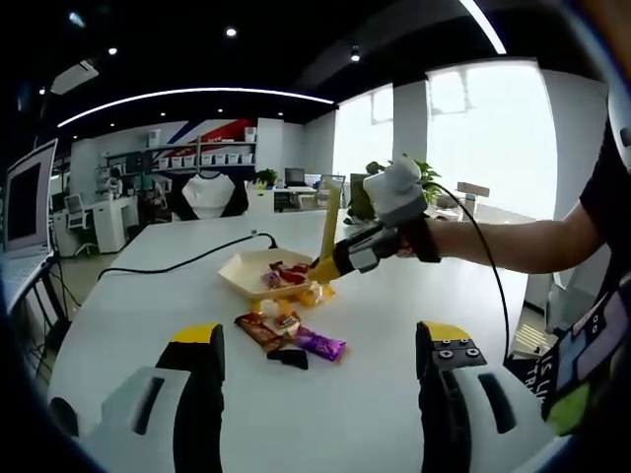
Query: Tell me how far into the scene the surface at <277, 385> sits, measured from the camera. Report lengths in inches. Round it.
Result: 7
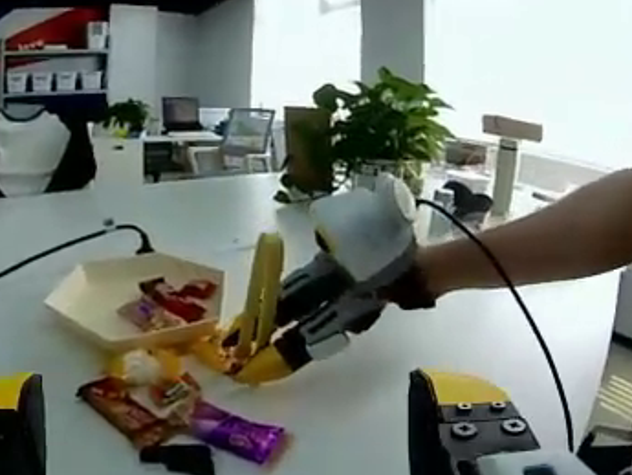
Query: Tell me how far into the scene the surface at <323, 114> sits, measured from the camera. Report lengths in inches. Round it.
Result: 42
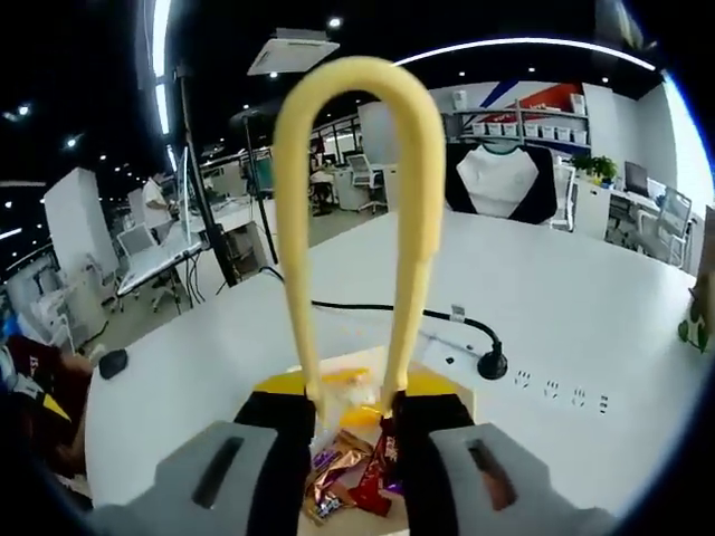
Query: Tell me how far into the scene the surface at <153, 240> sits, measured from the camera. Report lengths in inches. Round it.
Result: 69
